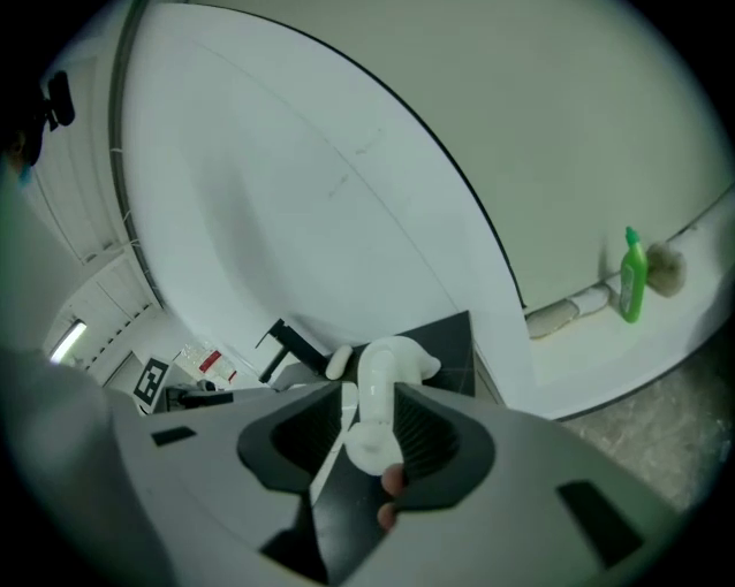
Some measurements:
**Question:** Ranking the point at (271, 373) and the point at (256, 337) by distance from the camera, which comes out farther?
**Answer:** the point at (256, 337)

**Question:** Ranking the point at (301, 221) and the point at (346, 181) by distance from the camera, which comes out farther?
**Answer:** the point at (301, 221)

**Question:** Ranking the point at (372, 154) and the point at (300, 213) by distance from the camera, which comes out farther?
**Answer:** the point at (300, 213)

**Question:** How far away from the viewer does the point at (347, 338) sit? Use mm.
**Answer:** approximately 401 mm

**Question:** What distance is there between the point at (256, 337) and the point at (346, 181)? Use mm.
**Answer:** approximately 704 mm

**Question:** Let me check the distance from the point at (271, 373) to the point at (300, 213). Use mm.
**Answer:** approximately 358 mm

**Question:** The point at (347, 338) to the point at (372, 154), how far? Use mm.
**Answer:** approximately 359 mm

